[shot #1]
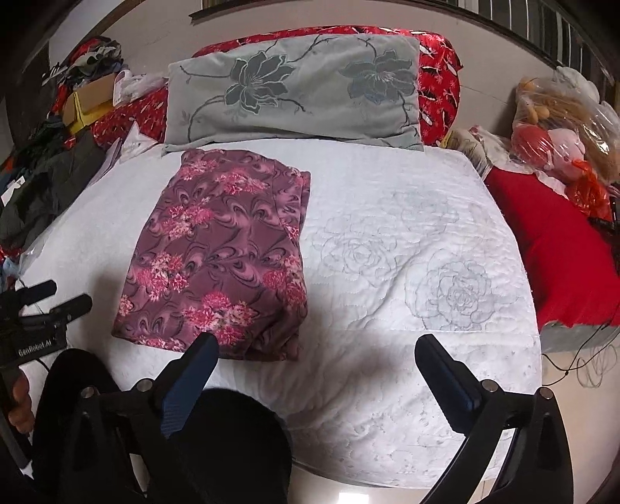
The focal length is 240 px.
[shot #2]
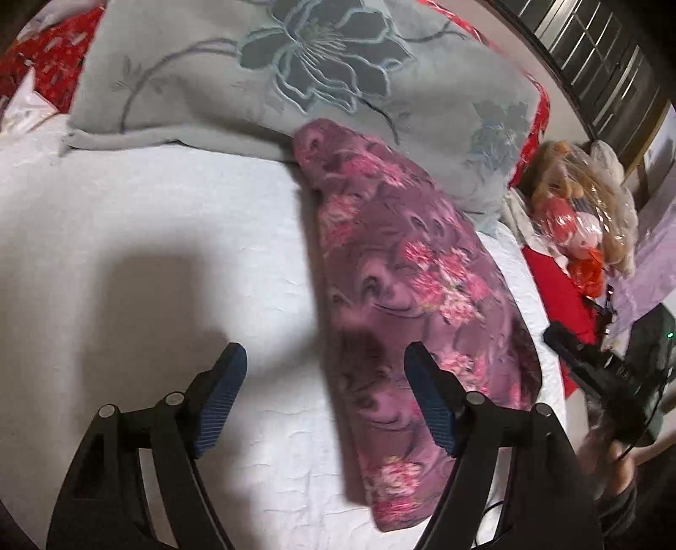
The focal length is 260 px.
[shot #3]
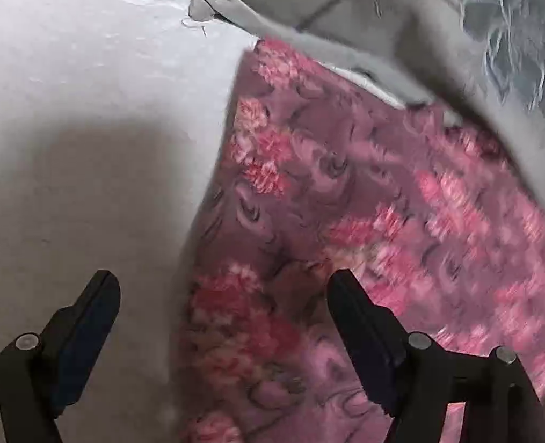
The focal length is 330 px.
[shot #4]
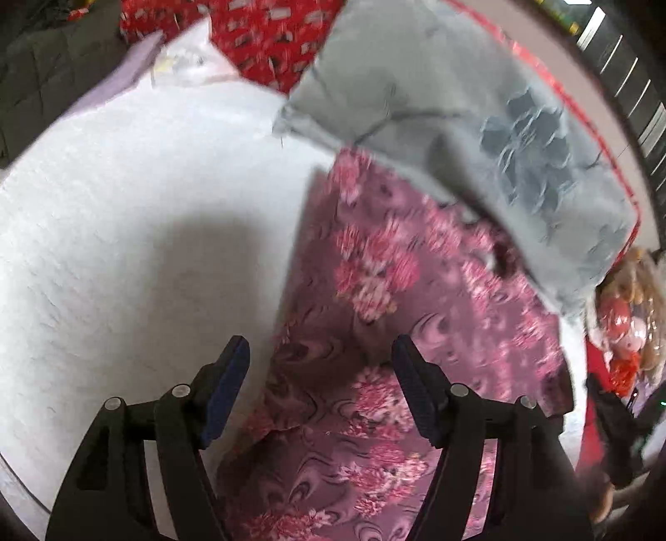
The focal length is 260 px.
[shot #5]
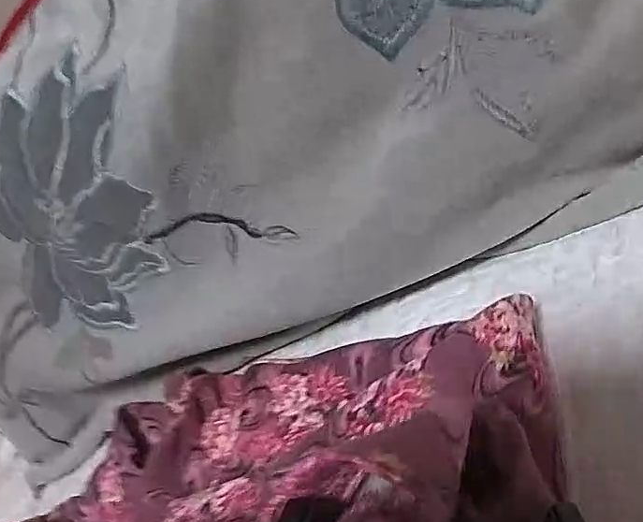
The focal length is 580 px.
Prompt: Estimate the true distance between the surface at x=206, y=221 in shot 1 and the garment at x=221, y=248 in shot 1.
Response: about 4.5 centimetres

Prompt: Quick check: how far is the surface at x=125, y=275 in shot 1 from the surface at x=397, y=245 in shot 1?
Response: about 33.8 centimetres

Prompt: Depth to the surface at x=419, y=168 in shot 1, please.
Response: about 36.8 centimetres

